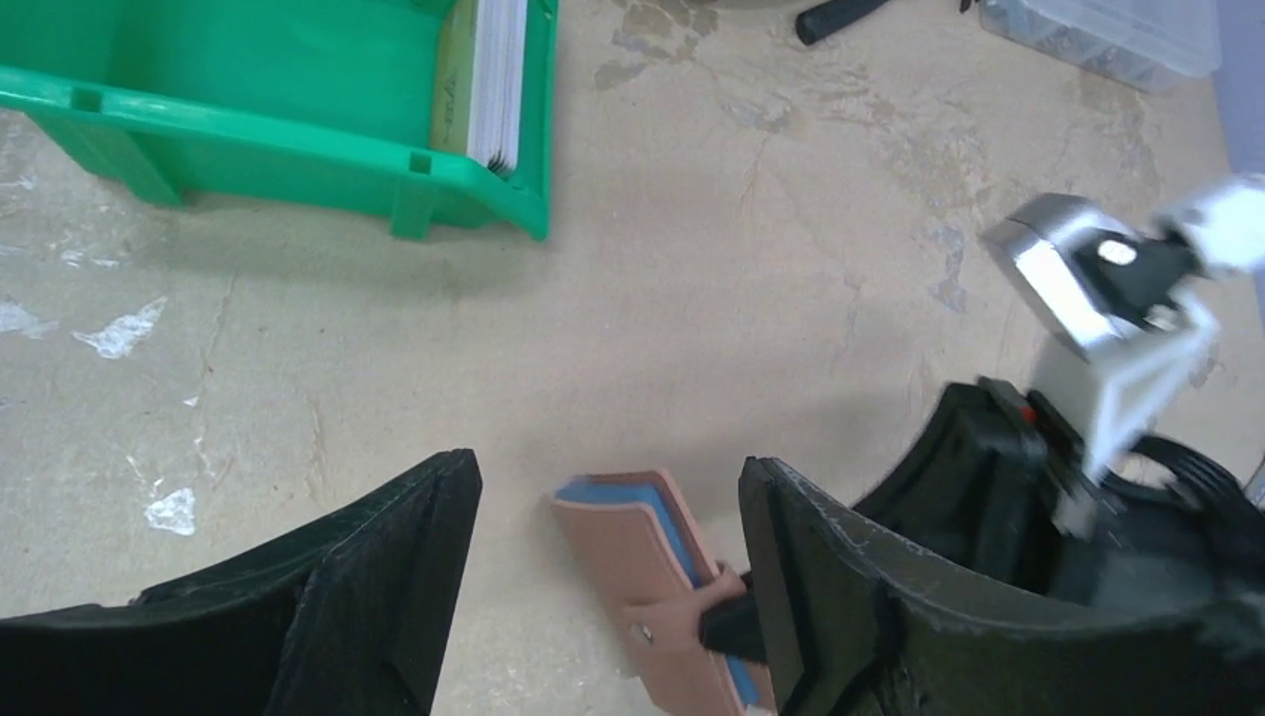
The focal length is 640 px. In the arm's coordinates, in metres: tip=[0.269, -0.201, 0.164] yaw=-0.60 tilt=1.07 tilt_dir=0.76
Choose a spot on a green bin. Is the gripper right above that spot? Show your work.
Green bin: at (164, 120)
Going straight down, the gripper lands at: (501, 476)
Error right in the picture: about -0.115 m
Error up in the picture: about 0.098 m
Picture right, in the arm's axes = (cos(yaw), sin(yaw)) = (cos(-0.60), sin(-0.60)) = (0.825, -0.565)
Picture up, in the arm's axes = (-sin(yaw), cos(yaw)) = (0.565, 0.825)
Move = error right * picture right + error up * picture up = -0.115 * (0.825, -0.565) + 0.098 * (0.565, 0.825) = (-0.040, 0.146) m
Target = tip + move = (0.269, -0.201) + (-0.040, 0.146) = (0.229, -0.055) m
Distance to move = sqrt((-0.040)^2 + 0.146^2) = 0.151 m
Lined up (within 0.02 m)? 0.151 >= 0.02, so no
